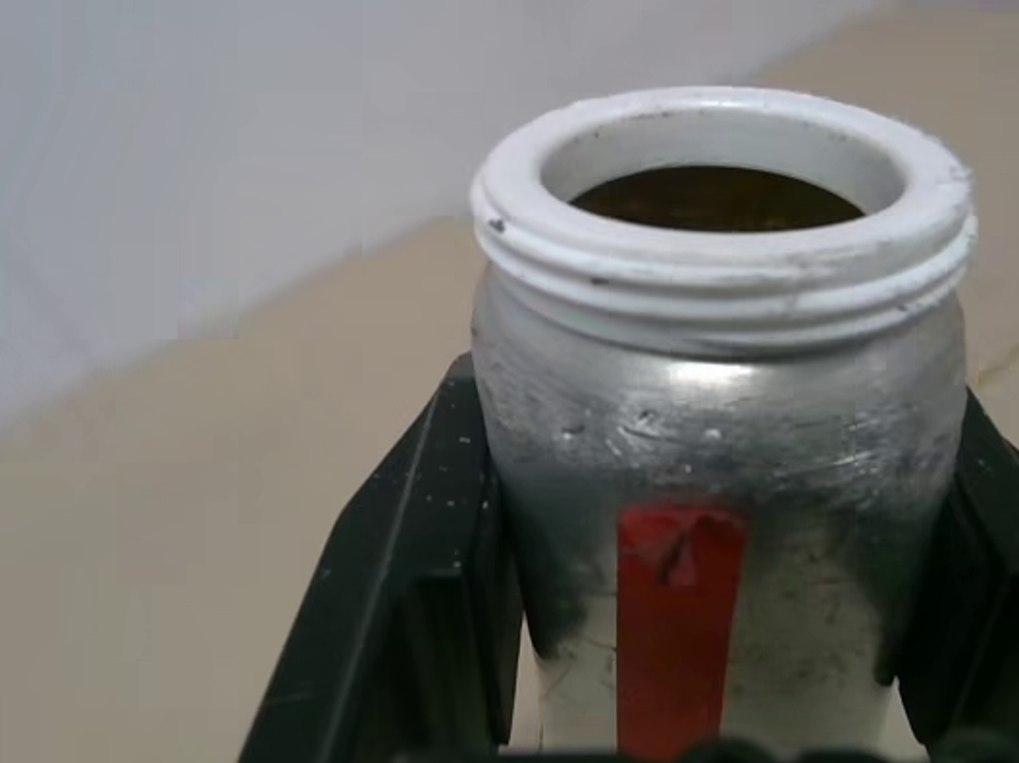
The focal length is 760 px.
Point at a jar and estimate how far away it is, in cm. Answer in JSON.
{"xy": [727, 409], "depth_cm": 5.5}
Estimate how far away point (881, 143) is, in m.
0.07
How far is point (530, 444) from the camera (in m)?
0.06
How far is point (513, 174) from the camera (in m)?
0.06
